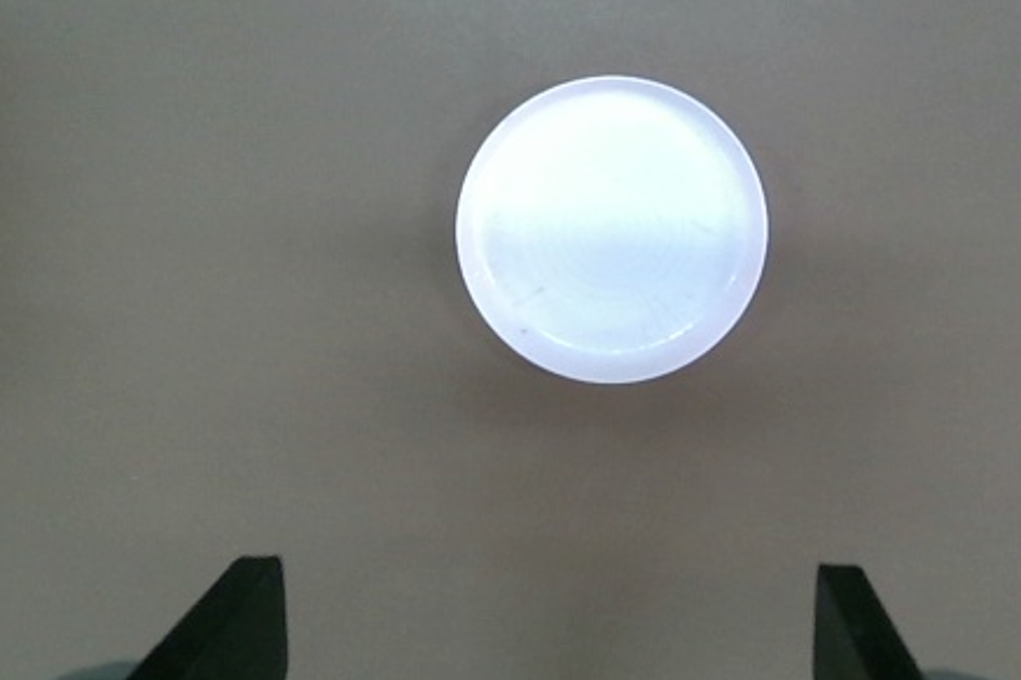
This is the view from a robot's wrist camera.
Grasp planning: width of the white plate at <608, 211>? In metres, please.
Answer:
Probably around 0.183 metres.
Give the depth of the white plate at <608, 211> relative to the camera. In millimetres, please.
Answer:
Roughly 544 millimetres from the viewpoint.
